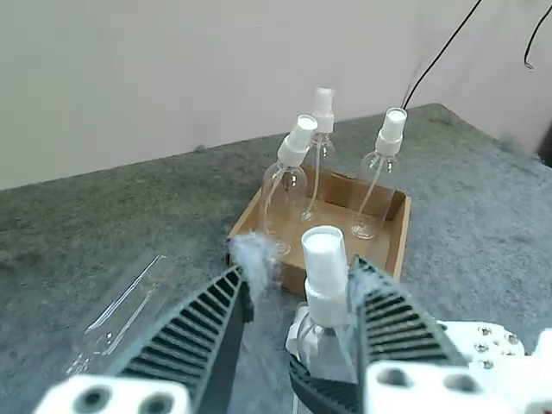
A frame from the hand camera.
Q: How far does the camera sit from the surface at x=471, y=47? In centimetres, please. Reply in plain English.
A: Around 68.1 centimeters.
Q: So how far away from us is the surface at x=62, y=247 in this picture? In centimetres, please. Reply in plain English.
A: The surface at x=62, y=247 sits about 37.7 centimeters away.
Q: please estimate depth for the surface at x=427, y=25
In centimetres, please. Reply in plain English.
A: The surface at x=427, y=25 sits about 61.5 centimeters away.
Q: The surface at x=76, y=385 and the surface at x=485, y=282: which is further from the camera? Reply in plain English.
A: The surface at x=485, y=282 is further away.
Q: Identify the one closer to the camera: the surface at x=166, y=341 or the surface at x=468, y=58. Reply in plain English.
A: I'd say the surface at x=166, y=341.
